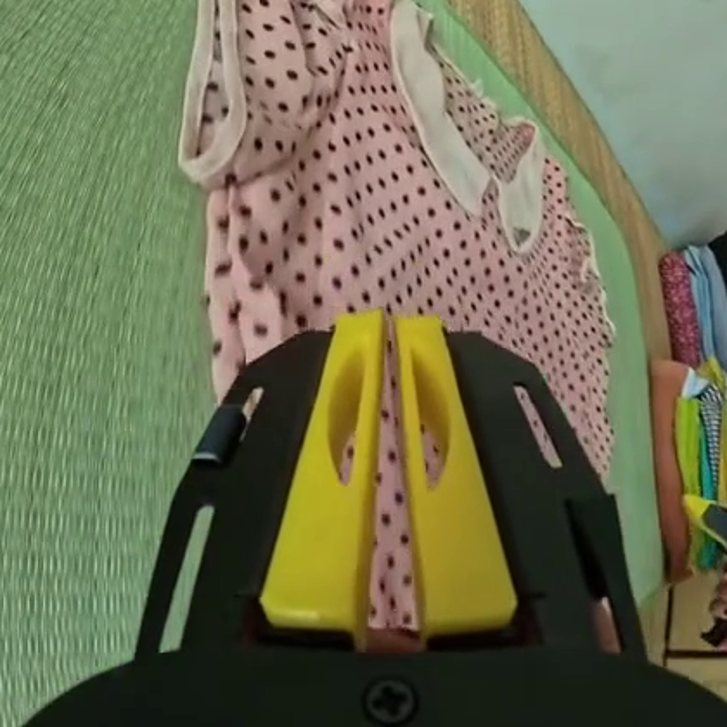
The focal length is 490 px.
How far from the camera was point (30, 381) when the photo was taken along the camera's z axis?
18.5cm

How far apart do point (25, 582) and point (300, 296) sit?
0.669 ft

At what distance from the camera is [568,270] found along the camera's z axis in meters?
0.62

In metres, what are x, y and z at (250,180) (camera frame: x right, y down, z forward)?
(-0.066, -0.105, 0.267)

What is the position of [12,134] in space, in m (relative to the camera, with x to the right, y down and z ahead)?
(-0.172, -0.108, 0.186)

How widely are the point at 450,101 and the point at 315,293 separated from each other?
32.1 centimetres

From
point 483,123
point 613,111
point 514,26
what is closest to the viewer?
point 483,123

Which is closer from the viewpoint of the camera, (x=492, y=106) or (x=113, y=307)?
(x=113, y=307)

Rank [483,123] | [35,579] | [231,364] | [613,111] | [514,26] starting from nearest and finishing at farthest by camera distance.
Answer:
[35,579], [231,364], [483,123], [514,26], [613,111]

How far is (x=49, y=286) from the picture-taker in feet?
0.65

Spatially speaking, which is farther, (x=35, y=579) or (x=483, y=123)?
(x=483, y=123)

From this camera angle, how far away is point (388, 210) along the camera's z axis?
1.182 feet

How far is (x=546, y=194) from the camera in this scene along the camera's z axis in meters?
0.63

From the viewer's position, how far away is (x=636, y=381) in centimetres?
87.6

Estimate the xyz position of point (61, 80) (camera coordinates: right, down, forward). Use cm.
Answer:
(-16.3, -14.7, 20.4)

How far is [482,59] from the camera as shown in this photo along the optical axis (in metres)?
0.59

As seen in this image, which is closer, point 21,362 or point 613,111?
point 21,362

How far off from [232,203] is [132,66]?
0.11 m

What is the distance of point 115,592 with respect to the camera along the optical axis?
0.19 metres

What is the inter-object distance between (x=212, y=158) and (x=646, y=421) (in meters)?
0.95

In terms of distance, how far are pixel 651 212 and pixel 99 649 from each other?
1.77 metres

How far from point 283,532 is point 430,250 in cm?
35.3

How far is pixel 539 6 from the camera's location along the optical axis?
0.80 meters
